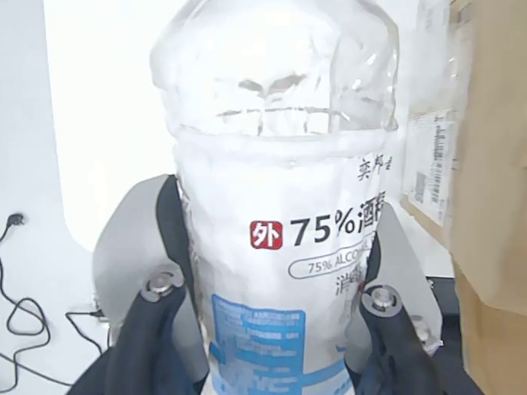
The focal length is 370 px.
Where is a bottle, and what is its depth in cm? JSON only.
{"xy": [277, 66], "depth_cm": 7.5}
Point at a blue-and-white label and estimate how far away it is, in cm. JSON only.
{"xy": [260, 345], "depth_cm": 10.9}
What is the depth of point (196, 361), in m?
0.101
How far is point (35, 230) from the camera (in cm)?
112.0
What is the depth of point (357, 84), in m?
0.081
